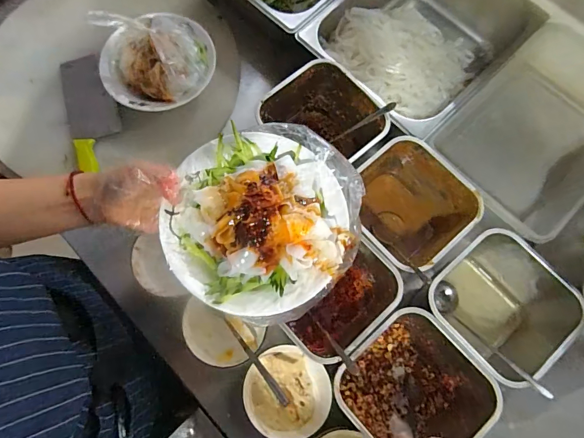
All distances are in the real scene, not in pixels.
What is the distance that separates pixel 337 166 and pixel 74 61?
1.821ft

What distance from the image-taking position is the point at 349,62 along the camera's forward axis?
67.5 centimetres

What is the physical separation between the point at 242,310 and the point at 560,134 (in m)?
0.703

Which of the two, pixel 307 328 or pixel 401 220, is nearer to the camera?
pixel 307 328

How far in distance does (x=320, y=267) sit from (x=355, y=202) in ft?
0.250

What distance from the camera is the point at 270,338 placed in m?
0.538

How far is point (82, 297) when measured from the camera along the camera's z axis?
473 mm

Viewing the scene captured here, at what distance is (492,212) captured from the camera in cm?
57.6

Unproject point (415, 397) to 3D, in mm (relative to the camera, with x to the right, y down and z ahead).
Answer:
(172, 251, 572)

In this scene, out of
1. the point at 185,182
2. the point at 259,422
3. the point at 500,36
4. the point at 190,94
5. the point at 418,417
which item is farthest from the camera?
the point at 500,36

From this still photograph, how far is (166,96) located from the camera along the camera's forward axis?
61.9cm

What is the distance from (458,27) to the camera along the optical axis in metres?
0.773

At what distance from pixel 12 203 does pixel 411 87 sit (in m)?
0.585

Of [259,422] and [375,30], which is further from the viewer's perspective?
[375,30]

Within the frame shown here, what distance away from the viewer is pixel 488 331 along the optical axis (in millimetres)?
615

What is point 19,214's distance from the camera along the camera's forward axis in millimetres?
373

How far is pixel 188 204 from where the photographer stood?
39.3 cm

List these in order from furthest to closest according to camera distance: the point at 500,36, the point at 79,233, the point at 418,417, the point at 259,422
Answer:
the point at 500,36 > the point at 79,233 > the point at 418,417 > the point at 259,422

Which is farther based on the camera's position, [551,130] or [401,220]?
[551,130]

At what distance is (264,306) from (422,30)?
1.927 ft

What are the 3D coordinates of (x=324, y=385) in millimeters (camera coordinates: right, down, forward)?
(44, 229, 550)

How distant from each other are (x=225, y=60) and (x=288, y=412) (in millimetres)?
642

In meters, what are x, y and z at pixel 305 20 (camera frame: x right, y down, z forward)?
(0.021, -0.318, 0.637)
